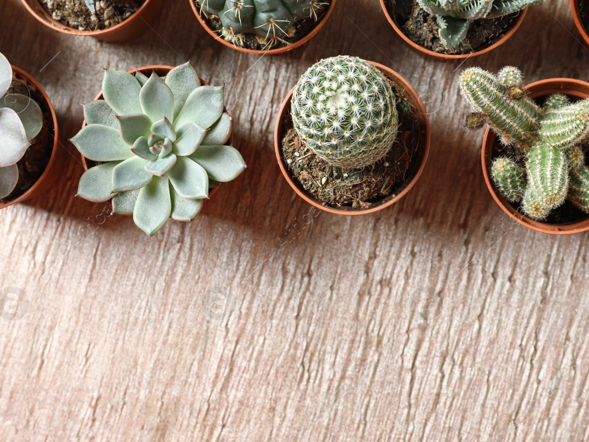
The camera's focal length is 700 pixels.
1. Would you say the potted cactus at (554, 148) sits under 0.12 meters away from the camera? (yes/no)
no
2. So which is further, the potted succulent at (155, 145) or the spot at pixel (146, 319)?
Farther: the spot at pixel (146, 319)
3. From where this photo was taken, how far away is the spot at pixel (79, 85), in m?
Somewhere near 0.303 meters.
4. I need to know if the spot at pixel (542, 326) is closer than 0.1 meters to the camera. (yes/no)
no
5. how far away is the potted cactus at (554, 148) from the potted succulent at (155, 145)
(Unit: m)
Close to 0.143 meters.
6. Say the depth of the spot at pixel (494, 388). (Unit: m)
0.297 meters.
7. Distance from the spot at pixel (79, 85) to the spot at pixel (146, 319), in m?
I get 0.105 meters.
